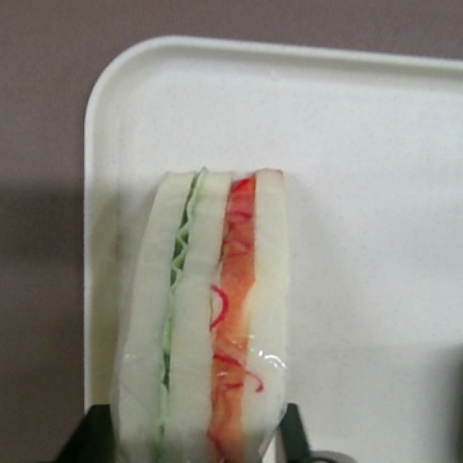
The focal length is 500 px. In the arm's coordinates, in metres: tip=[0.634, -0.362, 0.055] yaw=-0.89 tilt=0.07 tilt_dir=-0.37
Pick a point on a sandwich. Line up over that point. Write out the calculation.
Sandwich: at (211, 373)
Spot straight below the gripper: (223, 421)
Offset right in the image ≈ -0.003 m
Offset up in the image ≈ 0.023 m
Image right, in the arm's axes = (cos(yaw), sin(yaw)) = (cos(-0.89), sin(-0.89)) = (0.629, -0.777)
Image up, in the arm's axes = (-sin(yaw), cos(yaw)) = (0.777, 0.629)
Move = offset right * image right + offset up * image up = -0.003 * (0.629, -0.777) + 0.023 * (0.777, 0.629) = (0.016, 0.017) m
Goal = tip + move = (0.634, -0.362) + (0.016, 0.017) = (0.650, -0.345) m
Distance to move = sqrt(0.016^2 + 0.017^2) = 0.023 m
Lined up before the move (within 0.02 m)? 0.023 >= 0.02, so no
